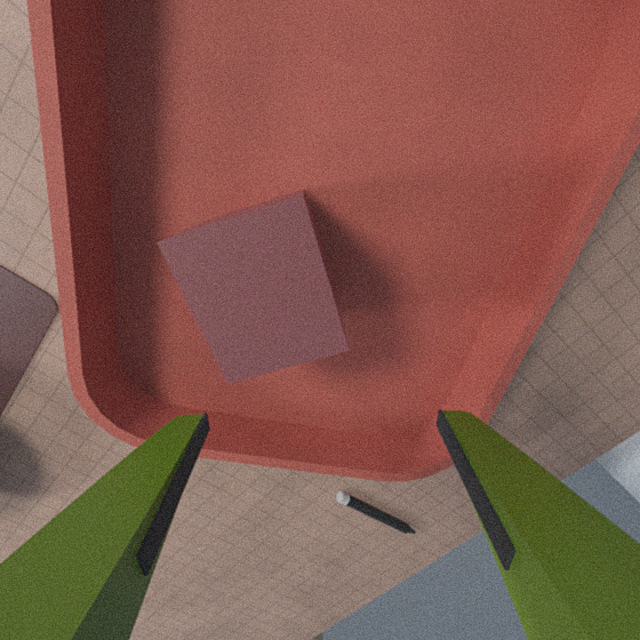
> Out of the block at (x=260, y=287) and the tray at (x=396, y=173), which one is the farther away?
The tray
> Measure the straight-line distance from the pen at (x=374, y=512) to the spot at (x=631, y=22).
Roughly 330 millimeters
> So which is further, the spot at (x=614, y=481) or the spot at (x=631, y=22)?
The spot at (x=614, y=481)
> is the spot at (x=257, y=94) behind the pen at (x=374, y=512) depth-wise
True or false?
False
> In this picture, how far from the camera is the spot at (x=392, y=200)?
Roughly 175 millimeters
